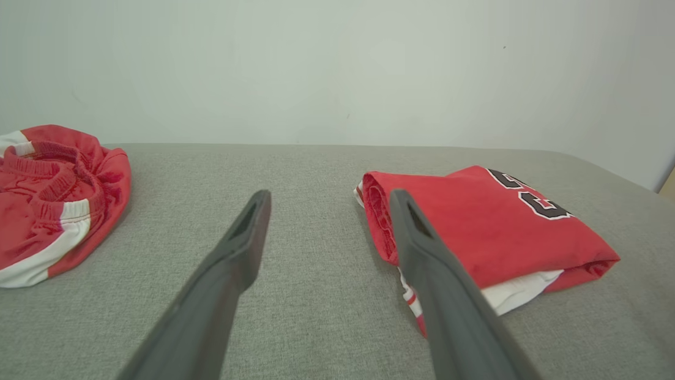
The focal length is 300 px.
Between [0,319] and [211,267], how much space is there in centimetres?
21.6

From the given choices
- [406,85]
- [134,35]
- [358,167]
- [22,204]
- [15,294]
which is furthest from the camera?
[406,85]

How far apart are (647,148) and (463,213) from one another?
1070mm

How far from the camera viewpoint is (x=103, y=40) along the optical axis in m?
0.516

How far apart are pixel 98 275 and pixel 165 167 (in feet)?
0.549

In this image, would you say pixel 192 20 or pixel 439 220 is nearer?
pixel 439 220

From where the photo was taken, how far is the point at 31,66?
1.672 feet

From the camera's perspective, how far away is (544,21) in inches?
26.32

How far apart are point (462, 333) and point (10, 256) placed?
274mm

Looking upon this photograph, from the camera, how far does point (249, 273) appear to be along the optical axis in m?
0.082

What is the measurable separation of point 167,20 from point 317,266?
1.831 feet

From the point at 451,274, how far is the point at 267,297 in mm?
166

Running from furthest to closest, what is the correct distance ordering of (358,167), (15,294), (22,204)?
(358,167) > (22,204) > (15,294)

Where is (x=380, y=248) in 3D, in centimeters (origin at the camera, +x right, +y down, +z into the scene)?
(3.3, 4.5, 24.2)

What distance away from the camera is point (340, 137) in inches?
27.87

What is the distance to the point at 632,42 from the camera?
0.738 m

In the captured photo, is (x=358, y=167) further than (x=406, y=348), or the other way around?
(x=358, y=167)

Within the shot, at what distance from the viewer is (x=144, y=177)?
0.321 meters

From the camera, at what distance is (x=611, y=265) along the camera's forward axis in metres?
0.264

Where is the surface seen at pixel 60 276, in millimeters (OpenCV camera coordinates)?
(-194, 61, 203)

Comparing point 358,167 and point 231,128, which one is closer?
point 358,167

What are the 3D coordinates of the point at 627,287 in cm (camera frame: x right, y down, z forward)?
(24.9, 8.4, 26.4)

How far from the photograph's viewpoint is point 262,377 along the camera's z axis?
0.571ft
